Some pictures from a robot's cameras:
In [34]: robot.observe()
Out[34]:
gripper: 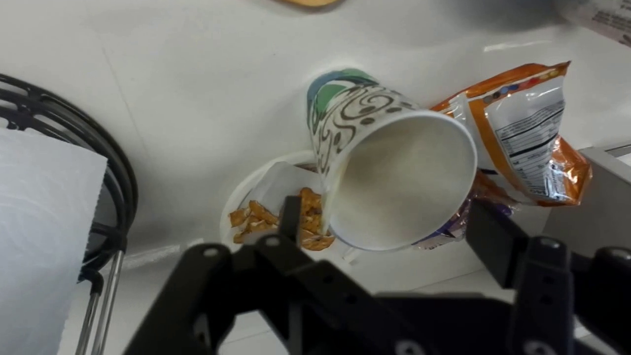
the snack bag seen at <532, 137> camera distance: 26.2 cm
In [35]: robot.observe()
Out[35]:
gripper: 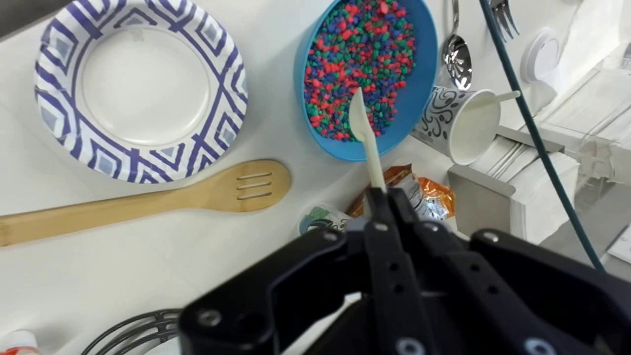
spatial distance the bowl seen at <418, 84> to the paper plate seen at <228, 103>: 21.7 cm
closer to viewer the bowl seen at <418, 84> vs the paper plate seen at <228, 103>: the paper plate
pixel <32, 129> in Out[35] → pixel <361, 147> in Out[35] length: 29.6 cm
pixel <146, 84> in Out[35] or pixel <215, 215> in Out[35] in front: pixel <146, 84> in Out[35]
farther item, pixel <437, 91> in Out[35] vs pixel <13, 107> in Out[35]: pixel <437, 91> in Out[35]
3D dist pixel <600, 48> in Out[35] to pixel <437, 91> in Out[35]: 55.2 cm
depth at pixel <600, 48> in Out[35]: 72.5 cm
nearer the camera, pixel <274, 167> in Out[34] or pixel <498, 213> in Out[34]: pixel <498, 213> in Out[34]
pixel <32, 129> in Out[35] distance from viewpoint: 27.6 cm
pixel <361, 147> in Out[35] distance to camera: 40.5 cm
